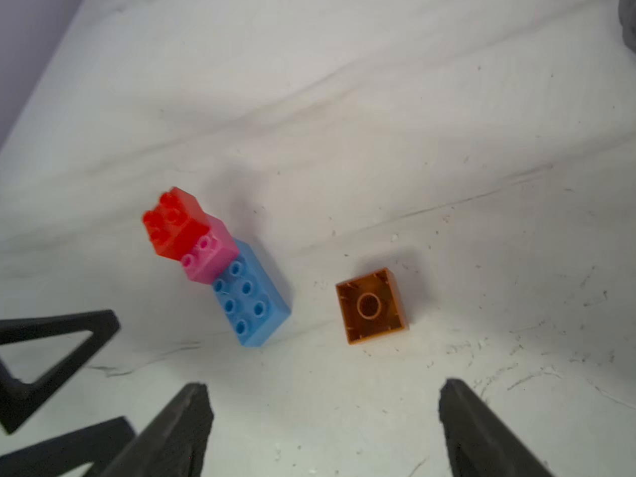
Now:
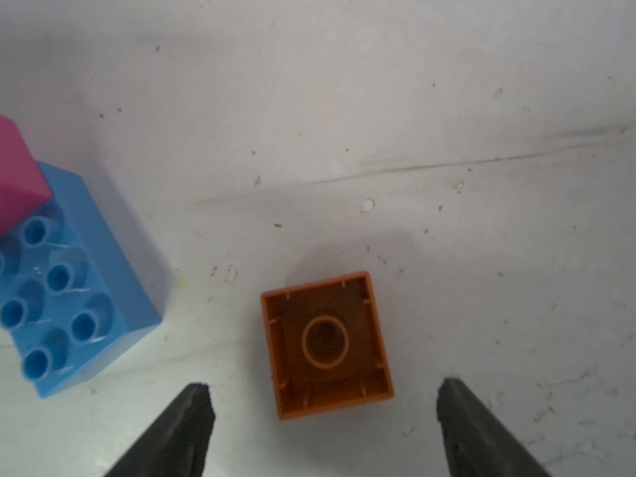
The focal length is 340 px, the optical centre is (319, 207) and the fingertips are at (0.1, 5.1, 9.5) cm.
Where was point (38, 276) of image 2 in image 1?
[238, 288]
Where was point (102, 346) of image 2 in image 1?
[266, 318]
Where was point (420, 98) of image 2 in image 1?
[419, 172]
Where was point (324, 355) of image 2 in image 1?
[369, 312]
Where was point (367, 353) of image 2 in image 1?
[390, 309]
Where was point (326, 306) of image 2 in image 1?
[368, 288]
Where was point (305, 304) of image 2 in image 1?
[357, 288]
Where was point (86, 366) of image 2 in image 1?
[261, 329]
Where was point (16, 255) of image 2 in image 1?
[228, 281]
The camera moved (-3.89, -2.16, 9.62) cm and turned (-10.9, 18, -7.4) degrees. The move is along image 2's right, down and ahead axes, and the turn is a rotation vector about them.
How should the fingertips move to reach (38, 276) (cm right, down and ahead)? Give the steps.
Same point in image 1: (238, 288)
Lens distortion: small
Corrected for the turn = (238, 288) rotated by (10.9, -18, 7.4) degrees = (108, 208)
Shift in x = 108 - 38 = 70 px
Pixels from centre = 108 - 319 = -211 px
Depth = (focal length * move right - pixels from centre * move ahead) / shift = (340 * (-3.89) - (-211) * 9.62) / 70 = (-1322.6 - (-2029.82)) / 70 = 707.22 / 70 = 10.1 cm
Right of the camera ≈ -8.4 cm
Down from the camera ≈ 1.9 cm
From the fingertips = (right, down, depth) - fingertips = (-8.4, 1.9, 10.1) - (0.1, 5.1, 9.5) = (-8.5, -3.2, 0.6) cm
Between the fingers? no
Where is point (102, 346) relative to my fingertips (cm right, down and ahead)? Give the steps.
Same point in image 1: (266, 318)
Lens distortion: small
Corrected for the turn = (266, 318) rotated by (10.9, -18, 7.4) degrees = (141, 242)
Shift in y = 242 - 346 = -104 px
Pixels from centre = 242 - 207 = 35 px
Depth = (focal length * move down - pixels from centre * move ahead) / shift = (340 * (-2.16) - 35 * 9.62) / (-104) = (-734.4 - 336.7) / (-104) = -1071.1 / (-104) = 10.3 cm
Right of the camera ≈ -6.6 cm
Down from the camera ≈ 4.0 cm
From the fingertips = (right, down, depth) - fingertips = (-6.6, 4.0, 10.3) - (0.1, 5.1, 9.5) = (-6.7, -1.1, 0.8) cm
Between the fingers? no
